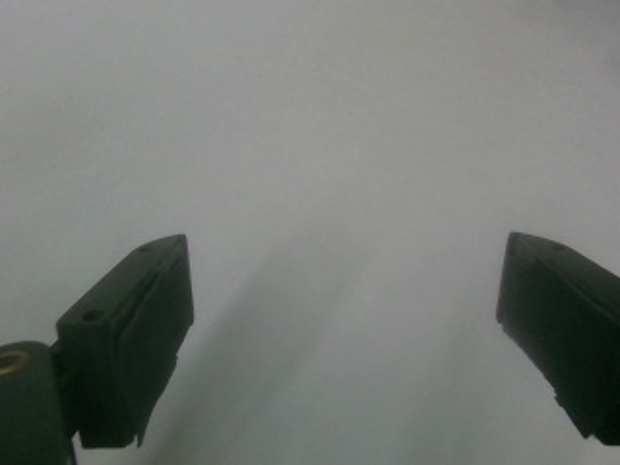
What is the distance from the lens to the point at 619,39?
0.249m

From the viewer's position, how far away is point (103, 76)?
16.9cm

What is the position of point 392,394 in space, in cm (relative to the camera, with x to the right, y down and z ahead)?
(2.8, 5.4, 14.1)

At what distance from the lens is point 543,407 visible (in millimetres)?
149

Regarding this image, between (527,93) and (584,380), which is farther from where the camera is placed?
(527,93)

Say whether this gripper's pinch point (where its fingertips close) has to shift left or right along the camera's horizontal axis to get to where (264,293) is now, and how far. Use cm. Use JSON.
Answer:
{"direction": "left", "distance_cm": 2.4}

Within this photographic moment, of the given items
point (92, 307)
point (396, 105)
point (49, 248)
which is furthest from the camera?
point (396, 105)

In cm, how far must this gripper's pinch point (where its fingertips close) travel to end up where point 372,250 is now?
5.0

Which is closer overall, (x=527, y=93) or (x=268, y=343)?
(x=268, y=343)

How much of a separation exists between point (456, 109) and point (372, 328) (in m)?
0.116

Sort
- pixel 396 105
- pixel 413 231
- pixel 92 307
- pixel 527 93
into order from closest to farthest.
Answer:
pixel 92 307
pixel 413 231
pixel 396 105
pixel 527 93

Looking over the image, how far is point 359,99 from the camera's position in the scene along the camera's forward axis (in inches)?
7.50

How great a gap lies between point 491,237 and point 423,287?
4.0 centimetres

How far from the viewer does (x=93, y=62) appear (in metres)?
0.171

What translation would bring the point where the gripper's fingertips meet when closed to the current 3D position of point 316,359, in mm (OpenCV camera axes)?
(-6, 35, 27)

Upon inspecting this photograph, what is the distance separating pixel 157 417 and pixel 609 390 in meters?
0.114

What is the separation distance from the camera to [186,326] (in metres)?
0.093

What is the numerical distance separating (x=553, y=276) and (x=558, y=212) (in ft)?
0.414

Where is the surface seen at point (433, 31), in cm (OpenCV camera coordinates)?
(6.4, -10.5, 21.9)

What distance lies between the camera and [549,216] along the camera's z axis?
0.608ft

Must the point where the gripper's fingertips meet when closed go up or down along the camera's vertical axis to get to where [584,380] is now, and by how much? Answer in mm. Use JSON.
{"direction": "down", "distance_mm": 18}

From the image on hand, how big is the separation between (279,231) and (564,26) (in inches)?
8.55

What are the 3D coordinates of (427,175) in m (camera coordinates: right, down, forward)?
(0.050, -0.025, 0.181)

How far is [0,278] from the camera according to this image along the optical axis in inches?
5.17

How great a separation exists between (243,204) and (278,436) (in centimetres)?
8.1

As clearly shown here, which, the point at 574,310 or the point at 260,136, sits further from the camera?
the point at 260,136

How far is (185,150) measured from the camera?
0.534 feet
